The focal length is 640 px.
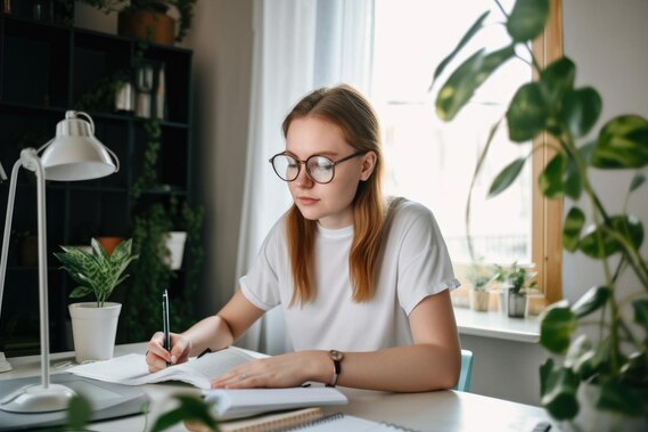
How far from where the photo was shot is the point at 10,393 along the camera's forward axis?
122 centimetres

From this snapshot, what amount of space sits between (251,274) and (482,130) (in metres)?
1.50

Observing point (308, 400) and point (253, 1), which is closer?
point (308, 400)

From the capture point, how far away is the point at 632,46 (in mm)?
2296

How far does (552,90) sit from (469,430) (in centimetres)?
71

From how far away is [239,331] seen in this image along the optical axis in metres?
1.89

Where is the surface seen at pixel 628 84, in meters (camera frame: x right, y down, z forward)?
(1.09, -0.47, 2.30)

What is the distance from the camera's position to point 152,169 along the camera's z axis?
3.39 metres

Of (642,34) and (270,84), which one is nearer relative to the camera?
(642,34)

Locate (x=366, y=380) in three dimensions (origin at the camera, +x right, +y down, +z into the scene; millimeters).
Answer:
(87, 337, 1315)

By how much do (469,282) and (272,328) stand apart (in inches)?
37.4

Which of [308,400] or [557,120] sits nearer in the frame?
[557,120]

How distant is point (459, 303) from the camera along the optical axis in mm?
2974

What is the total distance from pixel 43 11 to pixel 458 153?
2.07 meters

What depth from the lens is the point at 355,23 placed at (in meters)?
2.87

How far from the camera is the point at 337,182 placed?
5.46ft

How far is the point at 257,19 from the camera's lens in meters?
3.21

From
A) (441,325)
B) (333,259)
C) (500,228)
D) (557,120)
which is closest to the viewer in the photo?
(557,120)

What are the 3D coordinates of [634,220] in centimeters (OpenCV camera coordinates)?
(33, 0, 68)

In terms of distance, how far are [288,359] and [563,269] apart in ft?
5.24

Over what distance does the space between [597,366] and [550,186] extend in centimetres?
18

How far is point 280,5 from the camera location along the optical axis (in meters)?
3.12

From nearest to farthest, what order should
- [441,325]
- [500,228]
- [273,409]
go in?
[273,409] → [441,325] → [500,228]
